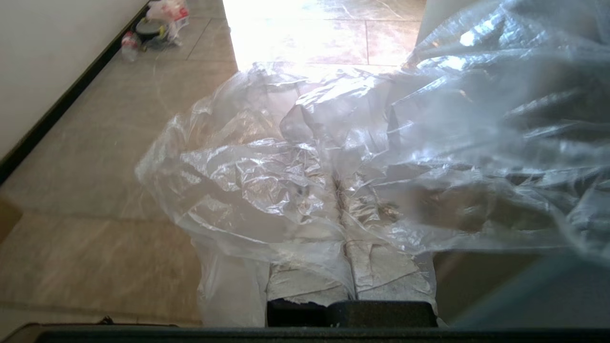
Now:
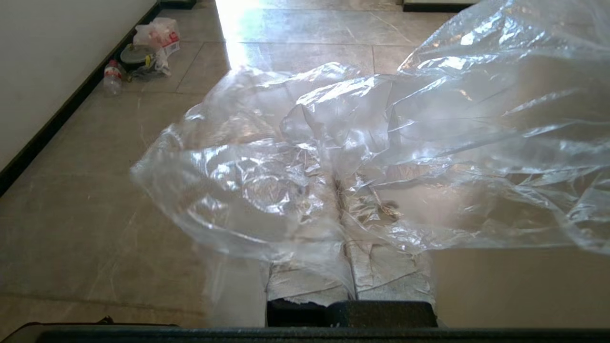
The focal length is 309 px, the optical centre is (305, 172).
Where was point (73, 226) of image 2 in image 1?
[103, 165]
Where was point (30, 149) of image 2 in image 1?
[61, 105]
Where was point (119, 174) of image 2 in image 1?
[141, 125]
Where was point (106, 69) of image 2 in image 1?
[124, 39]
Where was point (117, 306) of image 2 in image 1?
[146, 222]
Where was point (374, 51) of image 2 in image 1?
[367, 25]
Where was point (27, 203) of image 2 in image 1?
[61, 147]
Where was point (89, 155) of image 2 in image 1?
[112, 111]
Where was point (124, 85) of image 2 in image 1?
[140, 54]
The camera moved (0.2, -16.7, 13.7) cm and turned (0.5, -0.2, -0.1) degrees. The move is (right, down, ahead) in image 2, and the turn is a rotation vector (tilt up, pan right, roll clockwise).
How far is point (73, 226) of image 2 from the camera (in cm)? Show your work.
Same point in image 1: (103, 165)
Lens distortion: small
With the camera's turn undone = (103, 165) rotated by (-0.5, 0.2, 0.1) degrees = (105, 167)
Parallax in y = 167 - 226 = -59 px
Pixels from centre = 167 - 172 = -5 px
Depth = (focal length * move down - pixels from centre * move ahead) / parallax = (309 * (-16.7) - (-5) * 13.7) / (-59) = (-5160.3 - (-68.5)) / (-59) = -5091.8 / (-59) = 86.3 cm
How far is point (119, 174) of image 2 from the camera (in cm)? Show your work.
Same point in image 1: (141, 125)
Lens distortion: small
With the camera's turn undone = (141, 125) rotated by (-0.5, 0.2, 0.1) degrees = (143, 128)
Parallax in y = 128 - 174 = -46 px
Pixels from centre = 128 - 172 = -44 px
Depth = (focal length * move down - pixels from centre * move ahead) / parallax = (309 * (-16.7) - (-44) * 13.7) / (-46) = (-5160.3 - (-602.8)) / (-46) = -4557.5 / (-46) = 99.1 cm
